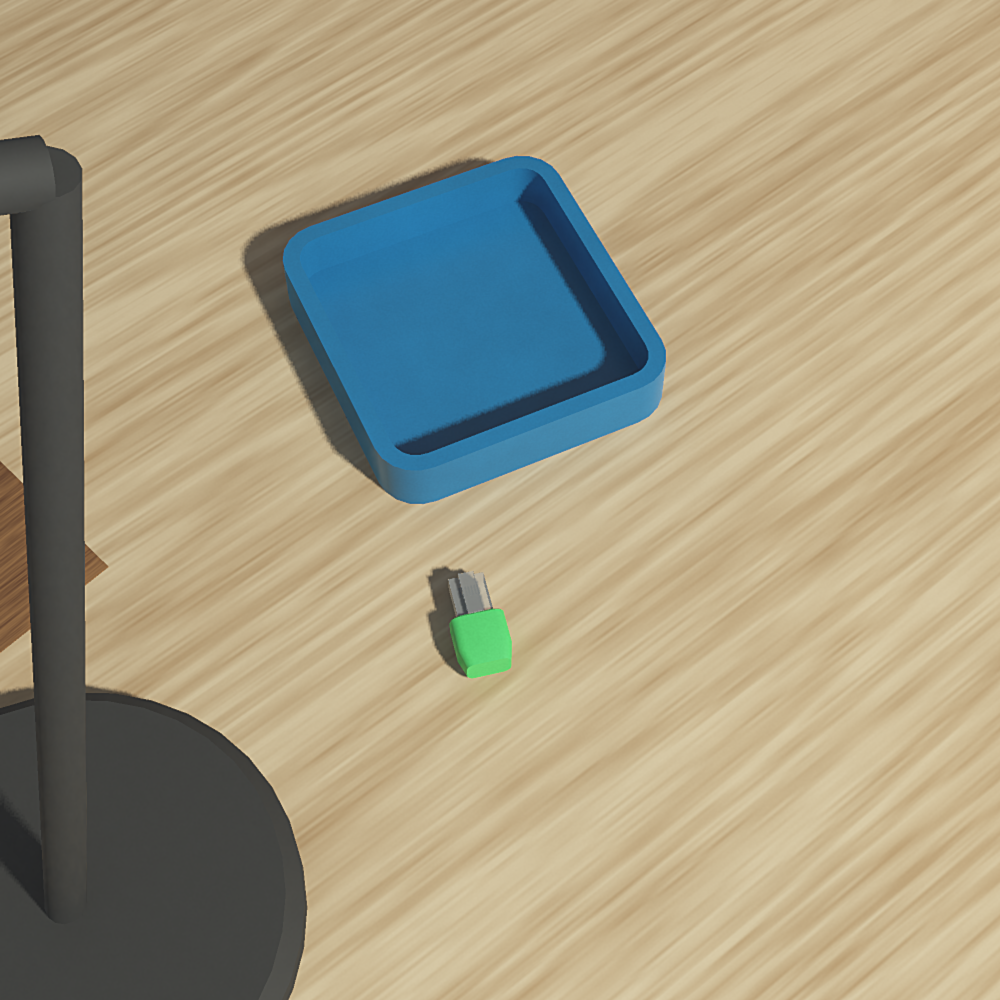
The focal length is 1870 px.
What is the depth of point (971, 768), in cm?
57.8
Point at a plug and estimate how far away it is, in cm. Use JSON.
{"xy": [478, 627], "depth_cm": 59.1}
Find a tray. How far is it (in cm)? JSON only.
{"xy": [473, 328], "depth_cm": 66.3}
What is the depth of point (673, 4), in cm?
75.0
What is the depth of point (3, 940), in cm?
53.3
